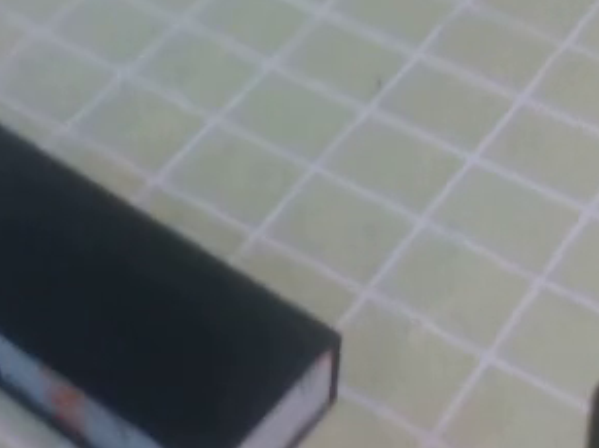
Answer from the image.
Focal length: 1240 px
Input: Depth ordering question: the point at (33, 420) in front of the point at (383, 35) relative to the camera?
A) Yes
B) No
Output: A) Yes
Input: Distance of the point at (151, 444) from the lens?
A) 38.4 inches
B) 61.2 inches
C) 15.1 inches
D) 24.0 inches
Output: C) 15.1 inches
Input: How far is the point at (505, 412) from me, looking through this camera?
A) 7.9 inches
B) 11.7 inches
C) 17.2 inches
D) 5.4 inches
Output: C) 17.2 inches
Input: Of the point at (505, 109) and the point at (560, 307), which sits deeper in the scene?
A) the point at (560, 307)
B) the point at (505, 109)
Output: B) the point at (505, 109)
